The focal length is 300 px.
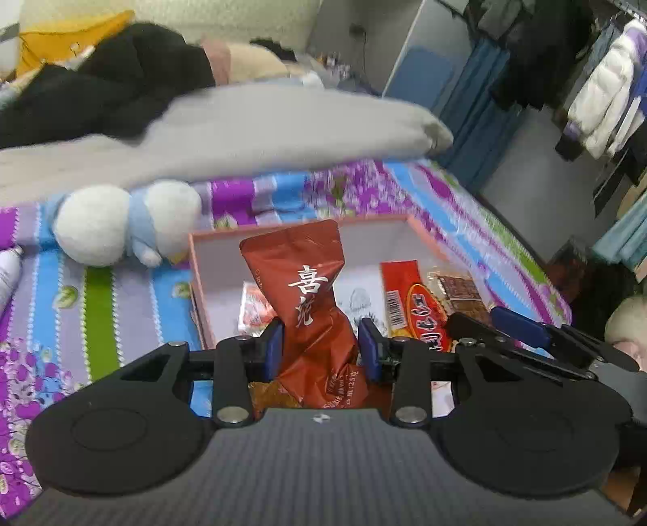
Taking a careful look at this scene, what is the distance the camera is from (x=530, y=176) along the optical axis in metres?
1.881

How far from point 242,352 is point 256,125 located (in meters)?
0.660

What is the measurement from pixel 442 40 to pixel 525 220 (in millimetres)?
1507

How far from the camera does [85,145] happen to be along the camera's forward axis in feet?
1.486

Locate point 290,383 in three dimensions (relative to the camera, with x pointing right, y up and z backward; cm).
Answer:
(-1.4, -5.8, -12.7)

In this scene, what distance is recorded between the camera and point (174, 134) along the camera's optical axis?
1.852 ft

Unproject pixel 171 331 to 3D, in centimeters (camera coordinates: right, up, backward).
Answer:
(-19.3, -9.9, -34.4)

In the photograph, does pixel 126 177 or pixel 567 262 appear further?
pixel 567 262

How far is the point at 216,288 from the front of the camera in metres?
0.402

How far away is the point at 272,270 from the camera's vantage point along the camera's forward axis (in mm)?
143

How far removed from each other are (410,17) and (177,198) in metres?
1.881

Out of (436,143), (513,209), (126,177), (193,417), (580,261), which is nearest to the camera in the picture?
(193,417)

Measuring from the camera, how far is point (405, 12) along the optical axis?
1.406 metres

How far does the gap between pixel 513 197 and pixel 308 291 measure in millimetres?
2501

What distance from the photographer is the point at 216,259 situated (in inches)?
14.11

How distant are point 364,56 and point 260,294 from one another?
6.847 feet

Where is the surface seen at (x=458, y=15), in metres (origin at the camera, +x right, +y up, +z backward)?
(0.936, 1.642, -1.449)

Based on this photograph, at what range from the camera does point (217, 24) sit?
49.91 inches

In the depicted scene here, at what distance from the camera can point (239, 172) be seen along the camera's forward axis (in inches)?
21.23

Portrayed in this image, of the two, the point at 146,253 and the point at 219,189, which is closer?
the point at 146,253

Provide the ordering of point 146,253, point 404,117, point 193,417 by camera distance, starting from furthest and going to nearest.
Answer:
1. point 404,117
2. point 146,253
3. point 193,417

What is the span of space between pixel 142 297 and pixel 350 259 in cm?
32.3

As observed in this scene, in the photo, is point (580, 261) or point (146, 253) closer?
point (146, 253)
